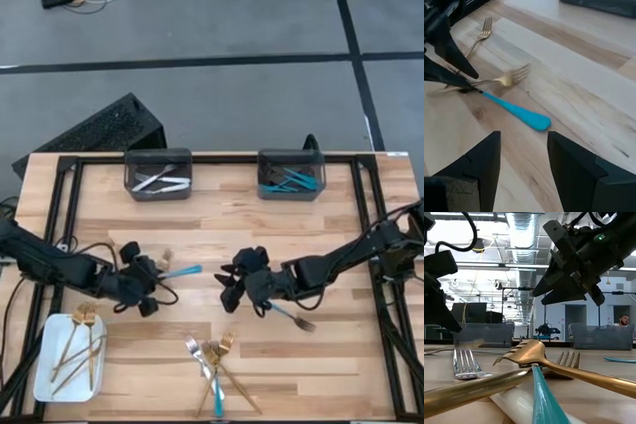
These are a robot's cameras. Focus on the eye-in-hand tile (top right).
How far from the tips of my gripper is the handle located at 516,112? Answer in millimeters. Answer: 141 millimeters
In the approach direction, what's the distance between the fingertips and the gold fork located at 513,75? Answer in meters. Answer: 0.196 meters
